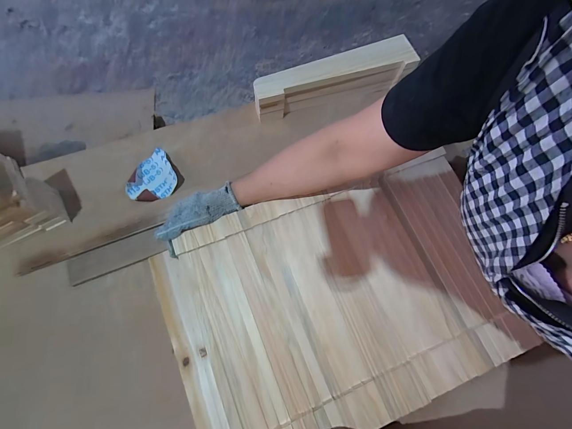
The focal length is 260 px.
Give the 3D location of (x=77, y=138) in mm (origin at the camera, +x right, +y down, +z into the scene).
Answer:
(-717, -263, 901)

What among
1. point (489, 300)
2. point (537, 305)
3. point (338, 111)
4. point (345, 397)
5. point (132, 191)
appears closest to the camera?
point (537, 305)

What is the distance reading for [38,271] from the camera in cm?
44.3

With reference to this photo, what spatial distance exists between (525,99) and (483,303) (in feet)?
1.064

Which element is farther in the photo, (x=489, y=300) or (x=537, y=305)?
(x=489, y=300)

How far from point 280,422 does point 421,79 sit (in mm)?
437

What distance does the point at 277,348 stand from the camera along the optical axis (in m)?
0.376

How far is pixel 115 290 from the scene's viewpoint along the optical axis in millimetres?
444

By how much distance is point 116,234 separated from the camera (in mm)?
467

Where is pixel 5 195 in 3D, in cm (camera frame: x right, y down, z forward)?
(-40.3, -2.8, 37.5)

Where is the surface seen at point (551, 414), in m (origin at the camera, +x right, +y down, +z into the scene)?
(0.387, 0.292, 0.381)

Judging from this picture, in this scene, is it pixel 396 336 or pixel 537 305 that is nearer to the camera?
pixel 537 305

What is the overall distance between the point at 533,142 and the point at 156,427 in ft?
1.894

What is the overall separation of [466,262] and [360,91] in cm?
40.8

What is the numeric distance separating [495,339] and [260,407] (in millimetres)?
347

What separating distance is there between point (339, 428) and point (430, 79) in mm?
421

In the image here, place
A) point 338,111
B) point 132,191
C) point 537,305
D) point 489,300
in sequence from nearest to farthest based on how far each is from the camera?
point 537,305 < point 489,300 < point 132,191 < point 338,111

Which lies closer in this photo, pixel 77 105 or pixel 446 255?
pixel 446 255

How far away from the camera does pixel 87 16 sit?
1642mm

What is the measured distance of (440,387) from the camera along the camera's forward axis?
1.170 ft

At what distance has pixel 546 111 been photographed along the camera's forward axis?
18.2cm

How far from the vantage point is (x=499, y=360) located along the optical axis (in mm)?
366

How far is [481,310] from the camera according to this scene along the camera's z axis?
1.280 ft
